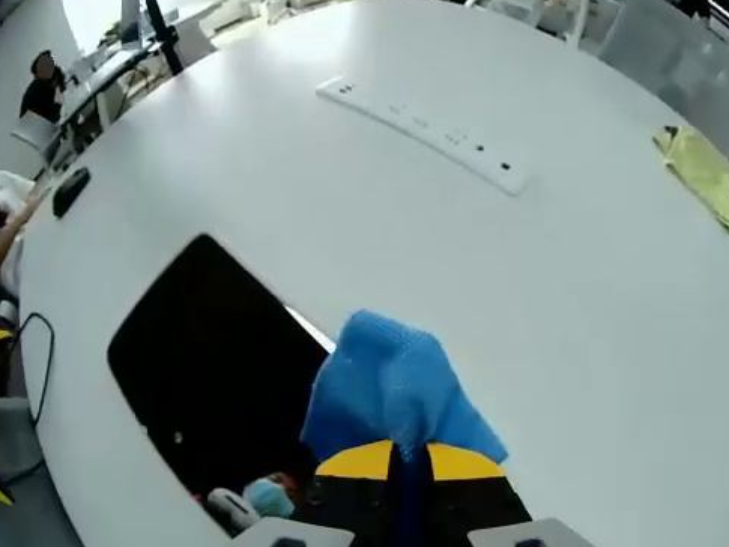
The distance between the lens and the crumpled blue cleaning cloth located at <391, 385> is 0.11 m.
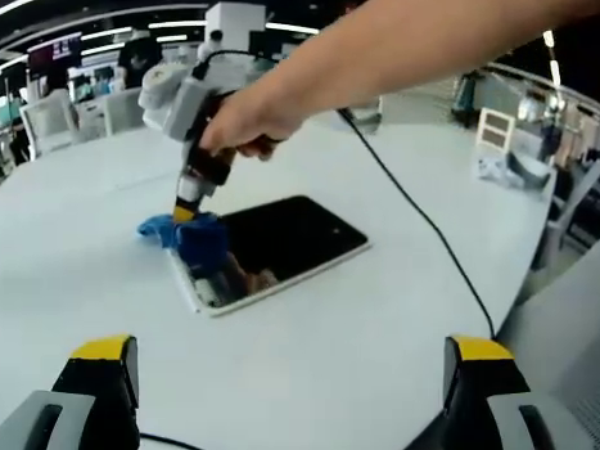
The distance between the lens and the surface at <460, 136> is 1.15 m.
